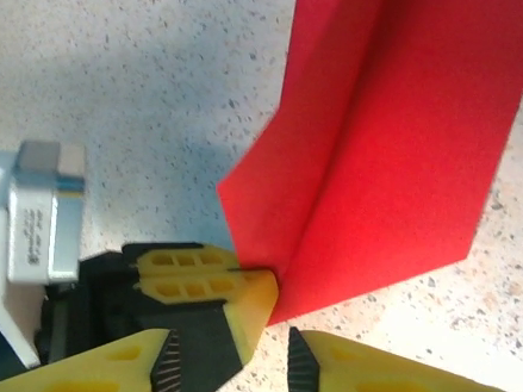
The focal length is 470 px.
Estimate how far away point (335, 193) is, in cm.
19.0
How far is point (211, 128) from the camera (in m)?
0.248
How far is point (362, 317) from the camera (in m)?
0.189
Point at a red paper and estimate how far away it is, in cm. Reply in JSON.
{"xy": [359, 192], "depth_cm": 18.2}
